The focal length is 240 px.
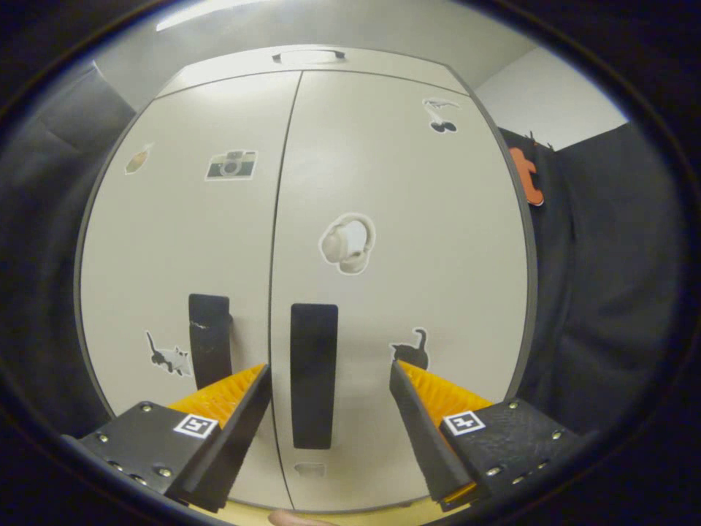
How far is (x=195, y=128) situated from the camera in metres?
0.175

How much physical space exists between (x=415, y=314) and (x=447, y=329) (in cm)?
3.5

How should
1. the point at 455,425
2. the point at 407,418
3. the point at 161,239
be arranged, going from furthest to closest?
the point at 161,239
the point at 407,418
the point at 455,425

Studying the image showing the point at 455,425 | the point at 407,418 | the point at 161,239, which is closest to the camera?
the point at 455,425

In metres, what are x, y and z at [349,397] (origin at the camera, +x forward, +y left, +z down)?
(0.168, -0.002, 0.129)

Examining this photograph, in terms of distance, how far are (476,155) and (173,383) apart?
16.27 inches

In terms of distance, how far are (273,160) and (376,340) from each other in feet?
0.640

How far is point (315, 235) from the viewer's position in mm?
179

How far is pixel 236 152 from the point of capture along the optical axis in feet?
0.586

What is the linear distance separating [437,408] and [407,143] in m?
0.241

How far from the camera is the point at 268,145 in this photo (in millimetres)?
184

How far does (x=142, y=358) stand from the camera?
143mm

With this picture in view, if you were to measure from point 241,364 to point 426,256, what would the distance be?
0.184 metres

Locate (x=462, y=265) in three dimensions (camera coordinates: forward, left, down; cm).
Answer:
(19.0, -9.9, 0.2)

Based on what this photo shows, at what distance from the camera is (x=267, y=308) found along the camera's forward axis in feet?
0.552

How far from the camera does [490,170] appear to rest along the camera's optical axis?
0.208 metres

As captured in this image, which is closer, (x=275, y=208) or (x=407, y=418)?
(x=407, y=418)

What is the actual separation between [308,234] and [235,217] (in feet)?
0.210

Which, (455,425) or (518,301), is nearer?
(455,425)

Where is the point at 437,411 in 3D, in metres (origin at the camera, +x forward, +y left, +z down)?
(0.083, -0.042, 0.077)

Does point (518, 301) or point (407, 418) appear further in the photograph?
point (518, 301)

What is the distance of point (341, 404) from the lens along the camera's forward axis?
0.166 m

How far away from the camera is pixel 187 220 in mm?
165
